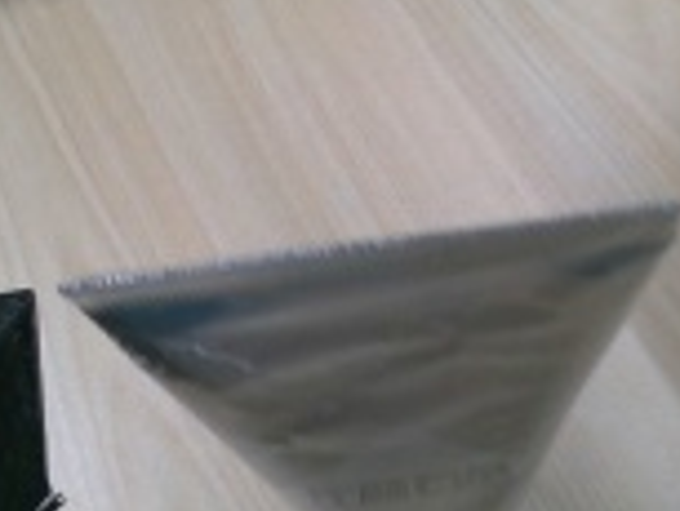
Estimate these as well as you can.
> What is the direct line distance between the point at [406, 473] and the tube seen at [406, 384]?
roughly 2.4 cm
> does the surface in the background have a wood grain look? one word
Yes
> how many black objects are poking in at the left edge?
There is one black object at the left edge.
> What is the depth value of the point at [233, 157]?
roughly 27.1 cm
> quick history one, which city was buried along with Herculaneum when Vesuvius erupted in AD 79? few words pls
Pompeii, in Roman Italy
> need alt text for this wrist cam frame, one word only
Tube
